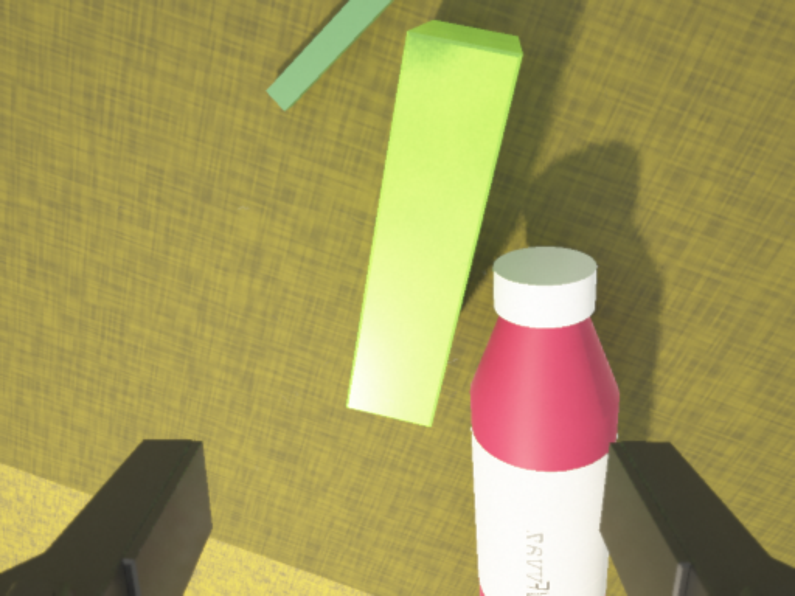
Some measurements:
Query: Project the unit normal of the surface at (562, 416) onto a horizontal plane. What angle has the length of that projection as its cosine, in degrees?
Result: 66
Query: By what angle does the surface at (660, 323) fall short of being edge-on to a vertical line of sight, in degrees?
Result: 90
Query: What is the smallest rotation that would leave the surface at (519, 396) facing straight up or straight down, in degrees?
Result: 31
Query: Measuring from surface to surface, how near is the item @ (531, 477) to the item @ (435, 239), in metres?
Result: 0.008
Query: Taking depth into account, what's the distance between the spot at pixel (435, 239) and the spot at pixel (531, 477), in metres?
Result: 0.086
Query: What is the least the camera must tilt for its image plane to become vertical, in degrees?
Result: 62
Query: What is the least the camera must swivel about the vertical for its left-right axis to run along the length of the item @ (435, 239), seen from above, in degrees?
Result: 80
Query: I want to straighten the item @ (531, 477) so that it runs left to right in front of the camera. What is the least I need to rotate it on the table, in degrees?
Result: 85
